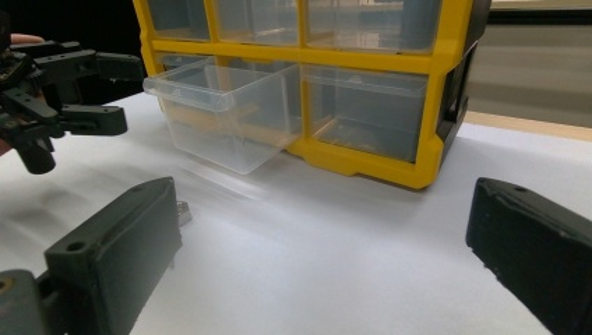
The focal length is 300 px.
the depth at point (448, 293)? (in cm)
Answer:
Approximately 18.8 cm.
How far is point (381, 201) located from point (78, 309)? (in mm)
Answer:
Around 244 mm, point to point.
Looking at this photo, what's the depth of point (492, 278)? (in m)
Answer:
Around 0.195 m.
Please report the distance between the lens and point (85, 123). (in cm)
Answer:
22.7 cm from the camera.
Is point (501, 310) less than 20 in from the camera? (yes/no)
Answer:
yes
